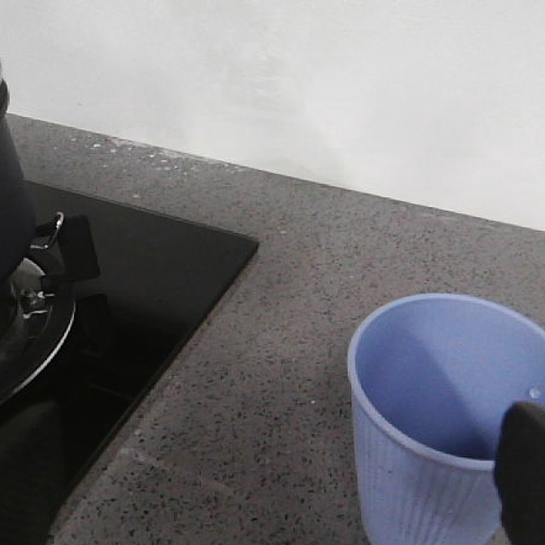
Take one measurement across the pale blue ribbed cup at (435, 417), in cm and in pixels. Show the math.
Physical size ~ 10.6 cm
Opposite edges: (361, 512), (517, 313)
Size in the image = sqrt((517 - 361)**2 + (512 - 313)**2) = 253 px
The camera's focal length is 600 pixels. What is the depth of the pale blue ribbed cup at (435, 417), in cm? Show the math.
Depth = focal length * physical size / size in the image = 600 * 10.6 / 253 = 25.1 cm
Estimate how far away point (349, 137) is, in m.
0.472
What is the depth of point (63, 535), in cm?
28.0
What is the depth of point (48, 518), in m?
0.095
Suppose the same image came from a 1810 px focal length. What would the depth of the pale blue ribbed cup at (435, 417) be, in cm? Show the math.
Depth = focal length * physical size / size in the image = 1810 * 10.6 / 253 = 75.8 cm
